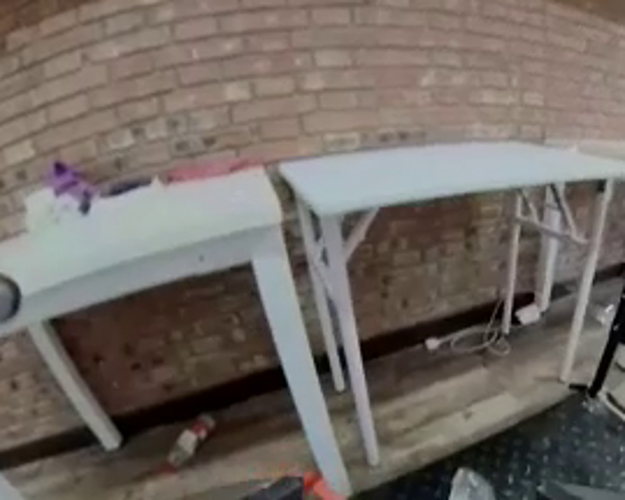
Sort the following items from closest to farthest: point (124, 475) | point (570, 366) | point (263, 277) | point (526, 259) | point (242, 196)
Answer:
point (263, 277) < point (242, 196) < point (570, 366) < point (124, 475) < point (526, 259)

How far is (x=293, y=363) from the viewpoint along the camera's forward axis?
570 mm

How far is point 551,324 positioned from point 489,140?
81.5 centimetres

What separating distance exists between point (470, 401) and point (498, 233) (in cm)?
65.7

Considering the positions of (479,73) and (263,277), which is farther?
(479,73)

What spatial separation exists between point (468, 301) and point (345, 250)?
821mm

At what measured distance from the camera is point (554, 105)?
1114mm

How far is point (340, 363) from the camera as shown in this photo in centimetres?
123.6

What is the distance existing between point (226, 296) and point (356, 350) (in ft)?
1.85

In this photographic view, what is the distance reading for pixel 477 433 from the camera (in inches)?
33.29

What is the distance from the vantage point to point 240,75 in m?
0.95

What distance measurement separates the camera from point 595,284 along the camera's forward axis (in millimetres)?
1419

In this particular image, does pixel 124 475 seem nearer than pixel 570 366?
No

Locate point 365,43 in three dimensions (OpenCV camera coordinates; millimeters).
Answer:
(126, -600, 971)

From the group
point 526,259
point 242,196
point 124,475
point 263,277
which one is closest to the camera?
point 263,277

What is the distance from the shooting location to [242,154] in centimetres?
101.3

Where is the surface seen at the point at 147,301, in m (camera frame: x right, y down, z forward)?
(-0.515, 0.143, 1.092)

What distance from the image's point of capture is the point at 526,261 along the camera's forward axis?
1295mm

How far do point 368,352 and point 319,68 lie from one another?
0.96 metres

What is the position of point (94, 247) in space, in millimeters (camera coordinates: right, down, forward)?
(-305, -11, 485)

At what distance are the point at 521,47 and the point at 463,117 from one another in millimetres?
350

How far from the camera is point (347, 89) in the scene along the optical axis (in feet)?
3.30

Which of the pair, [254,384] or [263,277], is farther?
[254,384]
